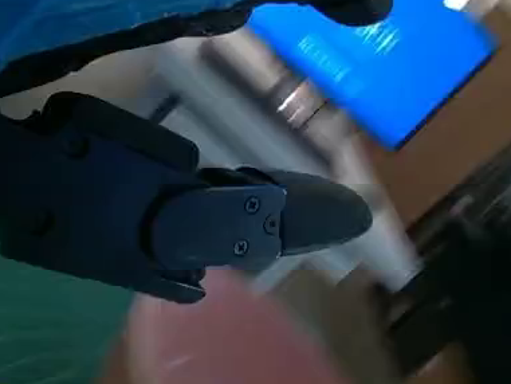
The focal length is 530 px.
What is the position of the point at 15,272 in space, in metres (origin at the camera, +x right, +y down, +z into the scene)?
(-0.164, 0.055, 0.374)

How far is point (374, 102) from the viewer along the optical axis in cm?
120.1

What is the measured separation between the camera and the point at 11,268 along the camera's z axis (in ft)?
1.228

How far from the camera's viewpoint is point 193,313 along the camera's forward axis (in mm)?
373

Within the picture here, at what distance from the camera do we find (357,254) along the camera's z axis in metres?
1.051

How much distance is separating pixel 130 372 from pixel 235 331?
0.133m

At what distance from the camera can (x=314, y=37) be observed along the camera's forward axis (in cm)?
113.1

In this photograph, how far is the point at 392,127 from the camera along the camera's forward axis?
4.031 feet

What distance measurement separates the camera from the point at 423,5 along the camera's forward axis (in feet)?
3.652

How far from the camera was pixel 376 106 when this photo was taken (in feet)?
3.953

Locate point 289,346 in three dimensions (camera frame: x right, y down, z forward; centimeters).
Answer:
(2.6, 11.7, 41.1)

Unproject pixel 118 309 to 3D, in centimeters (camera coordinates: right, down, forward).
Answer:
(-10.8, 9.2, 43.2)

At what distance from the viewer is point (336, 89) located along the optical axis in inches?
46.62
